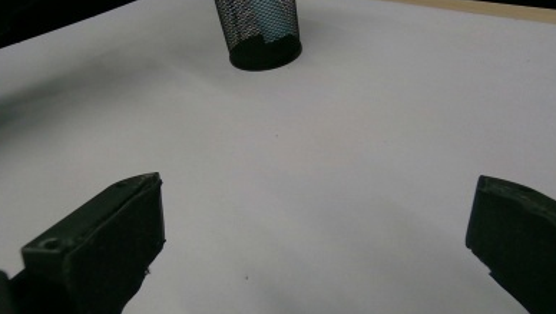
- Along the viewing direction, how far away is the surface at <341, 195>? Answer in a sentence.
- The depth is 197 mm.
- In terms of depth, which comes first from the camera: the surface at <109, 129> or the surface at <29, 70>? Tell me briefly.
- Closer: the surface at <109, 129>
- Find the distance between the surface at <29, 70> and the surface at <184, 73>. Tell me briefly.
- Somewhere around 252 mm.
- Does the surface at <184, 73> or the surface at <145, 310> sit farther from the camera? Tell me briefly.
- Farther: the surface at <184, 73>
